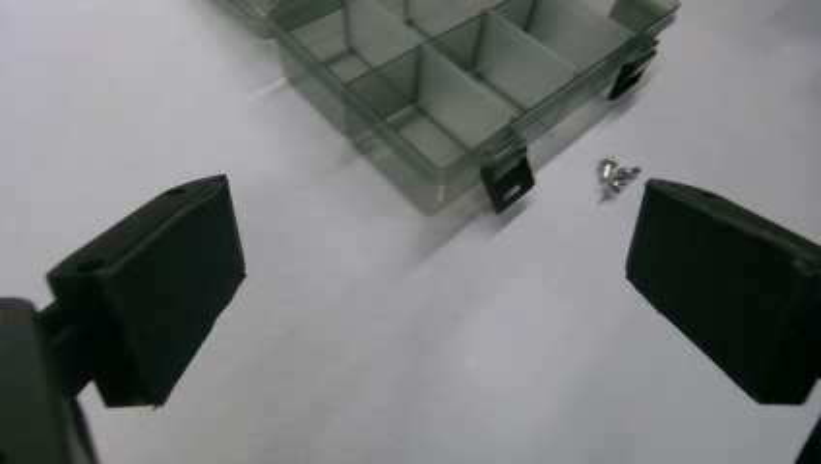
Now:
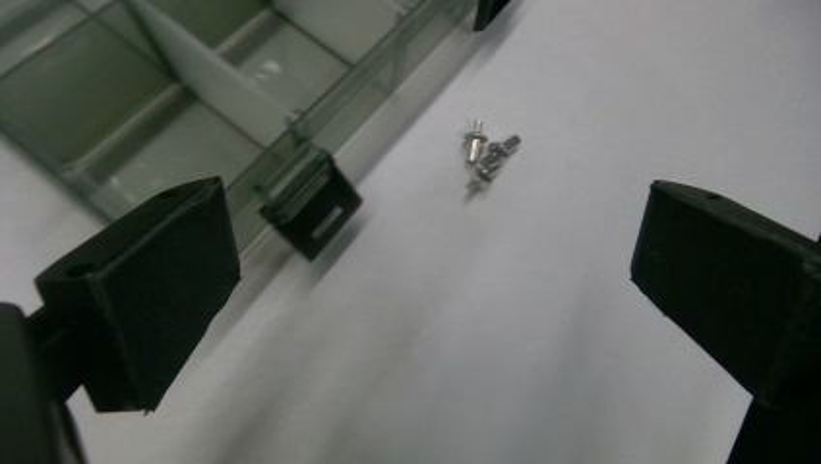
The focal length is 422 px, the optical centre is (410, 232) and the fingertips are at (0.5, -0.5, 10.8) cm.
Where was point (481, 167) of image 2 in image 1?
[612, 181]
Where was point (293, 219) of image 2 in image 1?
[498, 180]
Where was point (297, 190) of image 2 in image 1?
[504, 162]
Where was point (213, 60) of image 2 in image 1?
[468, 80]
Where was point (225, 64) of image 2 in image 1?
[474, 83]
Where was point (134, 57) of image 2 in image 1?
[390, 90]
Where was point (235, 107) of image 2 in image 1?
[459, 116]
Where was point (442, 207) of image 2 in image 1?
[582, 204]
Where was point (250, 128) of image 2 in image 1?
[459, 135]
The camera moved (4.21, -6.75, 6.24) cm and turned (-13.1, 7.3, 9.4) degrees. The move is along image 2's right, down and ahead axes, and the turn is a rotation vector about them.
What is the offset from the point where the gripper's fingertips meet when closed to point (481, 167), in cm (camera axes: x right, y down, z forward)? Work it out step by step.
Same point in image 1: (612, 181)
Lens distortion: small
Without the rotation = (612, 181) rotated by (13.1, -7.3, -9.4) degrees = (541, 55)
Disparity in y = 55 − 167 = -112 px
Pixels from centre = 55 − 232 = -177 px
Depth = (focal length × move down − pixels from centre × move ahead) / disparity = (422 × (-6.75) − (-177) × 6.24) / (-112) = (-2848.5 − (-1104.48)) / (-112) = -1744.02 / (-112) = 15.6 cm
Right of the camera = (x − centre x) × depth / focal length = (481 − 410) × 15.6 / 422 = 2.6 cm
Down from the camera = (y − centre y) × depth / focal length = (167 − 232) × 15.6 / 422 = -2.4 cm
From the fingertips = (right, down, depth) − fingertips = (2.6, -2.4, 15.6) − (0.5, -0.5, 10.8) = (2.1, -1.9, 4.8) cm
Would the fingertips close on that exact spot? no
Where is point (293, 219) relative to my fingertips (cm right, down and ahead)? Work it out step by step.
Same point in image 1: (498, 180)
Lens distortion: small
Without the rotation = (498, 180) rotated by (13.1, -7.3, -9.4) degrees = (428, 69)
Disparity in y = 69 − 219 = -150 px
Pixels from centre = 69 − 232 = -163 px
Depth = (focal length × move down − pixels from centre × move ahead) / disparity = (422 × (-6.75) − (-163) × 6.24) / (-150) = (-2848.5 − (-1017.12)) / (-150) = -1831.38 / (-150) = 12.2 cm
Right of the camera = (x − centre x) × depth / focal length = (293 − 410) × 12.2 / 422 = -3.4 cm
Down from the camera = (y − centre y) × depth / focal length = (219 − 232) × 12.2 / 422 = -0.4 cm
From the fingertips = (right, down, depth) − fingertips = (-3.4, -0.4, 12.2) − (0.5, -0.5, 10.8) = (-3.9, 0.1, 1.4) cm
Would the fingertips close on that exact spot? maybe
